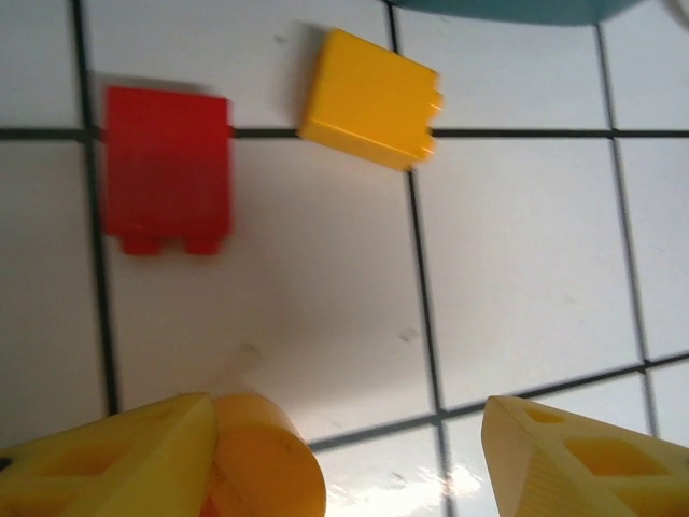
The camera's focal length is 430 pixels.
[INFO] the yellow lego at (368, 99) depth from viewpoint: 5.1 in.
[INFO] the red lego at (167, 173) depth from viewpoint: 4.4 in.
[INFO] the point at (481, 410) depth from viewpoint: 6.0 in.
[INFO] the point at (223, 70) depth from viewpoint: 5.2 in.
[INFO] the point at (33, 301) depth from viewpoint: 4.4 in.
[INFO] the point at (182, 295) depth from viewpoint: 4.9 in.
